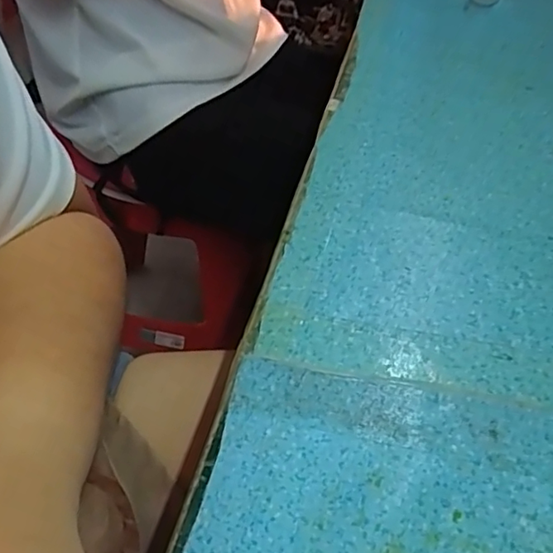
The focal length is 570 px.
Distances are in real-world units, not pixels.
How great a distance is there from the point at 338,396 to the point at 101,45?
0.514 m

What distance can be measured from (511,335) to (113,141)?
49.5 cm

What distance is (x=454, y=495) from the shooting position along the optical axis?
21.6 cm

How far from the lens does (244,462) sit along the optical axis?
21.8cm

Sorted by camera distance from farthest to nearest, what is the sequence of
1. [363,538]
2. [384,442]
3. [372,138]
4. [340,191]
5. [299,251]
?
[372,138]
[340,191]
[299,251]
[384,442]
[363,538]

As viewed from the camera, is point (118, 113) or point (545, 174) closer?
point (545, 174)

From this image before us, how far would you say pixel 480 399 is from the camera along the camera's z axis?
0.250 metres

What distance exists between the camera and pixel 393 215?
0.339 meters

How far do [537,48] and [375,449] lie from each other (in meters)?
0.415

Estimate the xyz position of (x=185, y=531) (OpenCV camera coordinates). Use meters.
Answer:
(-0.034, 0.095, 0.198)

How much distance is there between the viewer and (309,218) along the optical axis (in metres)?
0.333

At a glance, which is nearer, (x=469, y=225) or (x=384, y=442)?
(x=384, y=442)

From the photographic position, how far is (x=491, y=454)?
0.231m

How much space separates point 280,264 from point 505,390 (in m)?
0.125

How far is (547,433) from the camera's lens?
0.239 metres

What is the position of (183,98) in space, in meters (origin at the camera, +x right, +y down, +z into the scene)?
(-0.101, -0.187, 0.639)

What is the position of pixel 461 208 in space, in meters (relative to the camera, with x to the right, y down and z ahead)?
(0.108, -0.038, 0.347)

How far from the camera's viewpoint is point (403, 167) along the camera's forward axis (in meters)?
0.371

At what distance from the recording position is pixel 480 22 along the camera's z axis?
546mm

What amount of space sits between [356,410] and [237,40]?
563mm

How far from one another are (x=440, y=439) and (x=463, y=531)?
3.9 centimetres

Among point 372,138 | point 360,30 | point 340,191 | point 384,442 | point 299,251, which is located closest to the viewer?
point 384,442

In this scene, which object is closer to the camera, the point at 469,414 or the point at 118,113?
the point at 469,414
